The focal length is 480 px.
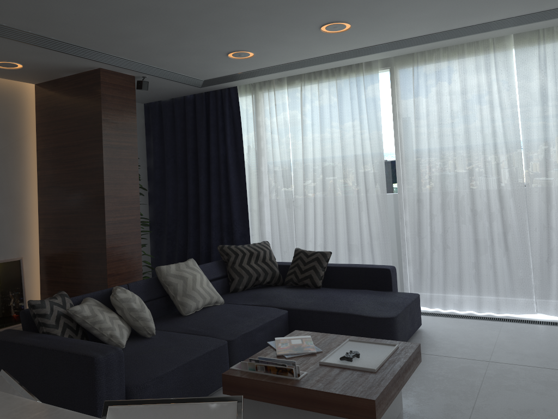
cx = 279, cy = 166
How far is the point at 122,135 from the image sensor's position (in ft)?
16.2

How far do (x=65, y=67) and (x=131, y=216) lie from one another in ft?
5.24

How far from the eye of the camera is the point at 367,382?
7.30 feet

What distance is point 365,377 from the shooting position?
228 centimetres

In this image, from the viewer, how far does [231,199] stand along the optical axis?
5880 mm

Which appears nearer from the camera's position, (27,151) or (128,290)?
(128,290)

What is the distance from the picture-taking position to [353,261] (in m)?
5.18

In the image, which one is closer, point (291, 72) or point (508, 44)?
point (508, 44)

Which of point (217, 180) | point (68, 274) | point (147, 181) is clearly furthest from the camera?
point (147, 181)

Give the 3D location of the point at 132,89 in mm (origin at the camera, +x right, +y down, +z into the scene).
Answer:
(-1551, -809, 5082)

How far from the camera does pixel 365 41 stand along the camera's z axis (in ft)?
14.3

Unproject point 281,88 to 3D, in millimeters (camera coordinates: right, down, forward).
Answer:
(29, -922, 5671)

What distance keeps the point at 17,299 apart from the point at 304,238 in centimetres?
309

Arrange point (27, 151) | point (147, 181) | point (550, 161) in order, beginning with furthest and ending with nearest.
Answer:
point (147, 181), point (27, 151), point (550, 161)

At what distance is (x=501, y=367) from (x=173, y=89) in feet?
14.7

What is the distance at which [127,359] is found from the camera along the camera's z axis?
2.77m

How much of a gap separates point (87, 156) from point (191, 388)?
9.27ft

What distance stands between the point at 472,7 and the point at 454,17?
19 cm

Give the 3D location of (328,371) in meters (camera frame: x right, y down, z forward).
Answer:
(0.24, 1.01, 2.38)

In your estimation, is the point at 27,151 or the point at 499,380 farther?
the point at 27,151

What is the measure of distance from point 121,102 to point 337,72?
2.32 m

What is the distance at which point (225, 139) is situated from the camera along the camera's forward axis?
6039 millimetres

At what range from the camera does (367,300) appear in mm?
3933
